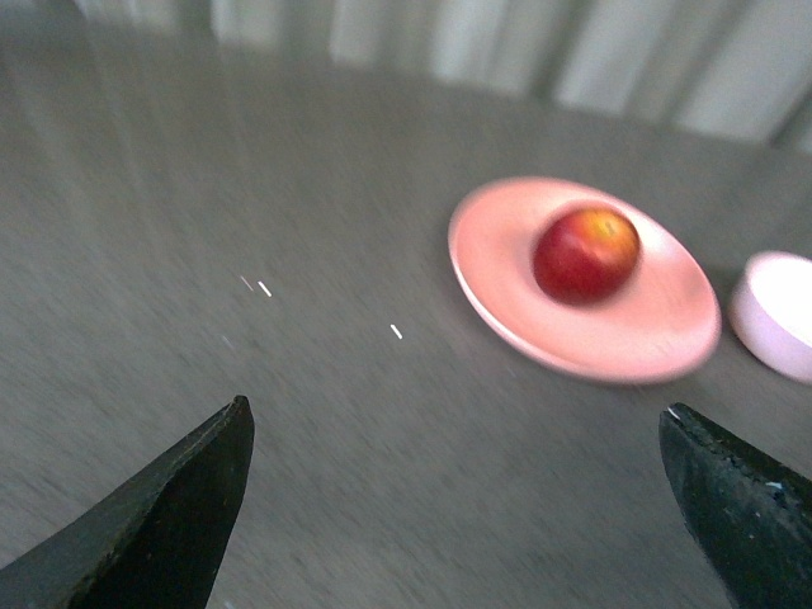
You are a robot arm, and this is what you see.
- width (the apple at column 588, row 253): 8 cm
